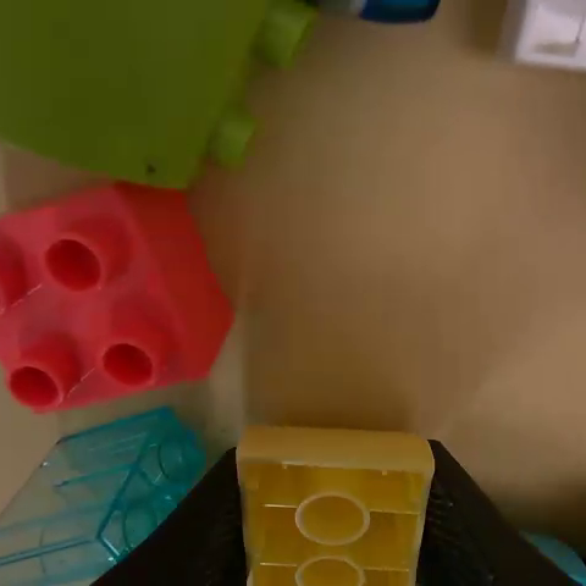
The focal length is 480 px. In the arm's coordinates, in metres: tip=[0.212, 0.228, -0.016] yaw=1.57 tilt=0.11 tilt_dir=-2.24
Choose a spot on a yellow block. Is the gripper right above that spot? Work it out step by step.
Yellow block: pixel (333, 518)
Spot straight below the gripper: (336, 470)
Error right in the picture ≈ 0.001 m
Error up in the picture ≈ 0.000 m
Picture right, in the arm's axes = (cos(yaw), sin(yaw)) = (cos(1.57), sin(1.57)) = (0.001, 1.000)
Picture up, in the arm's axes = (-sin(yaw), cos(yaw)) = (-1.000, 0.001)
Move = error right * picture right + error up * picture up = 0.001 * (0.001, 1.000) + 0.000 * (-1.000, 0.001) = (0.000, 0.001) m
Goal = tip + move = (0.212, 0.228) + (0.000, 0.001) = (0.212, 0.229) m
Length of the move = sqrt(0.000^2 + 0.001^2) = 0.001 m
Lined up (within 0.02 m)? 0.001 < 0.02, so yes
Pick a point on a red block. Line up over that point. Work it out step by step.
Red block: pixel (98, 293)
Spot straight below the gripper: (336, 470)
Error right in the picture ≈ -0.033 m
Error up in the picture ≈ 0.043 m
Picture right, in the arm's axes = (cos(yaw), sin(yaw)) = (cos(1.57), sin(1.57)) = (0.001, 1.000)
Picture up, in the arm's axes = (-sin(yaw), cos(yaw)) = (-1.000, 0.001)
Move = error right * picture right + error up * picture up = -0.033 * (0.001, 1.000) + 0.043 * (-1.000, 0.001) = (-0.043, -0.033) m
Goal = tip + move = (0.212, 0.228) + (-0.043, -0.033) = (0.169, 0.195) m
Length of the move = sqrt((-0.043)^2 + (-0.033)^2) = 0.054 m
Lined up before moving (within 0.02 m)? 0.054 >= 0.02, so no
